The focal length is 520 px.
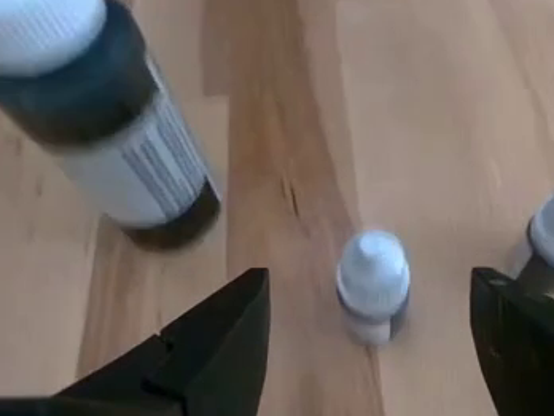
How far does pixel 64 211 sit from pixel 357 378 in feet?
0.375

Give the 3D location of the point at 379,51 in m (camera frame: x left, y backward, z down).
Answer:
(-0.041, -0.197, -0.061)

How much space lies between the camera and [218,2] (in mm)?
224

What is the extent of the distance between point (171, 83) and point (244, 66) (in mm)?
29

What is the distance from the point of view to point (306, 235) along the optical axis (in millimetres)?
164

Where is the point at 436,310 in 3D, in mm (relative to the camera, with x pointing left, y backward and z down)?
(-47, -146, 30)

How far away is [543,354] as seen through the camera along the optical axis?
0.072 meters

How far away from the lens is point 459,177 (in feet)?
0.542

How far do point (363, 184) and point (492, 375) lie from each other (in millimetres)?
89

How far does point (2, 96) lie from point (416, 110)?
0.423 ft

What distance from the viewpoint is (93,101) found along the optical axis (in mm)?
108

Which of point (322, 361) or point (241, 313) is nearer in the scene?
point (241, 313)

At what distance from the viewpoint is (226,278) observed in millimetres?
162

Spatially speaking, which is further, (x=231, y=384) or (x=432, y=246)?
(x=432, y=246)

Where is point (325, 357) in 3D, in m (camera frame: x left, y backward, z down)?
(-0.014, -0.146, 0.042)

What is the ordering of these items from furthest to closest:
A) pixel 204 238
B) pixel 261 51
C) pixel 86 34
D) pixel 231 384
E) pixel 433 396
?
pixel 261 51 > pixel 204 238 > pixel 433 396 > pixel 86 34 > pixel 231 384

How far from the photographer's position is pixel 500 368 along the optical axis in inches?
3.43

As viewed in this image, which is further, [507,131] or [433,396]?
[507,131]

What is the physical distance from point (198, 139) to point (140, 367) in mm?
132

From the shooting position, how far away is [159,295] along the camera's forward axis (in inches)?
6.42

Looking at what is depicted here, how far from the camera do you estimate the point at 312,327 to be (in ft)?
0.493

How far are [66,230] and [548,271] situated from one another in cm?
15.2

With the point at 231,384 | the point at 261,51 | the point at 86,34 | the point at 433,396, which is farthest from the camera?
the point at 261,51
